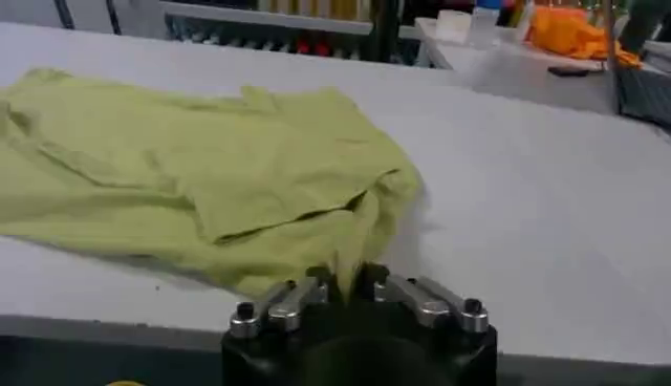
distance camera to the surface at 648,62 (meters):
1.188
estimated 3D distance, the surface at 136,151 to the surface at 528,76 (meters):
0.742
the surface at 181,90–the surface at 648,62 distance (meters):
1.501
Distance (the surface at 173,18, the surface at 448,40) (meters):
1.239
range to the surface at 136,151 (meters):
0.347
lens-to-surface at 181,90 distance (meters):
0.490
the surface at 252,256 compared to the surface at 528,76, nearer:
surface at 252,256
farther from camera (the surface at 173,18 vs the surface at 448,40):
surface at 173,18
